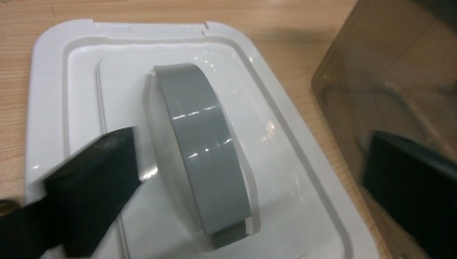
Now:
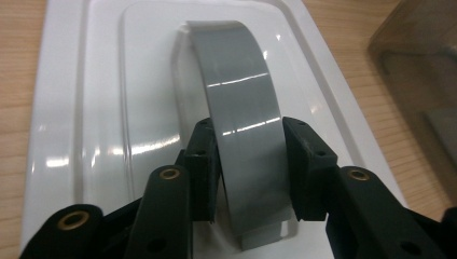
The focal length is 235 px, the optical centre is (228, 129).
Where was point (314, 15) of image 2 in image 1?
[265, 57]
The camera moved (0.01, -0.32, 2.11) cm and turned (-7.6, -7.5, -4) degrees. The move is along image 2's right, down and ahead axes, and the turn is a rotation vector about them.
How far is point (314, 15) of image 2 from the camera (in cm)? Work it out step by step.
Same point in image 1: (265, 57)
Lens distortion: small
Without the rotation = (265, 57) rotated by (7.6, 7.5, 4) degrees = (307, 22)
Disparity in x = 307 - 314 = -7 px, too small to triangulate
Depth ~ 19.8 cm
